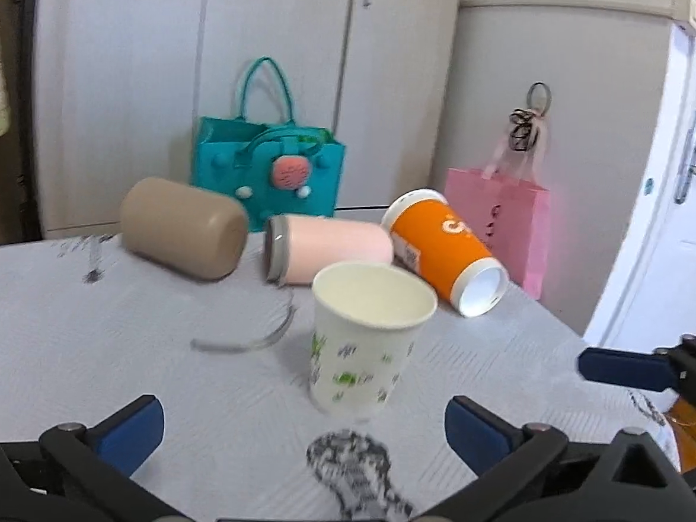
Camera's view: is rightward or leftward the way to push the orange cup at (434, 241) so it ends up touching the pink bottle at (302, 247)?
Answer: leftward
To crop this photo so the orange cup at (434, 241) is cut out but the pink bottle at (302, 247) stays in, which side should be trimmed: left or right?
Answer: right
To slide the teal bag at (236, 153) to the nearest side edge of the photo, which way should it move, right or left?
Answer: left
